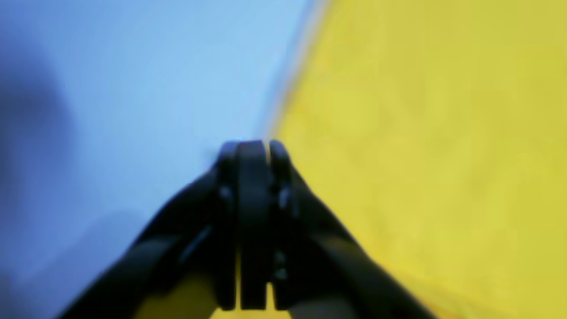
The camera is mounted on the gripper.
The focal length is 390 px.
Query: is the fabric at pixel 499,122 further away than 100 mm from cam
Write 1 for yes and 0 for no.
Result: 1
Query: Any idea how far the surface at 12,229 is from the fabric at pixel 499,122?
Result: 294 mm
Query: Is the camera closer to the surface at 387,310 than to the surface at 218,70? Write 1 for yes and 0 for no.
Result: 1
Query: Ranking the surface at 12,229 and the surface at 536,37 by distance from the camera, which comes out farther?
Result: The surface at 536,37
